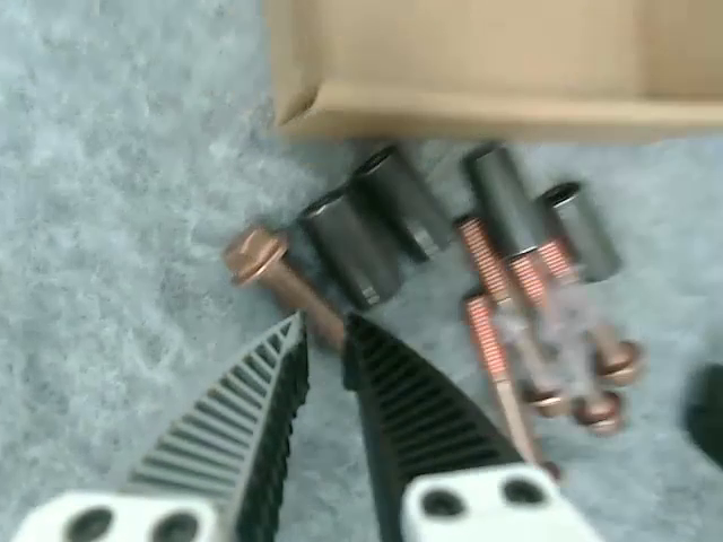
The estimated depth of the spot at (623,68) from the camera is 174 mm.
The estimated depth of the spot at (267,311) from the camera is 141 mm.
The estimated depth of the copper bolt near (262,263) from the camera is 132 mm.
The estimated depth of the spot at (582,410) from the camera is 170 mm.
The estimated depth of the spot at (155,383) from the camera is 134 mm.
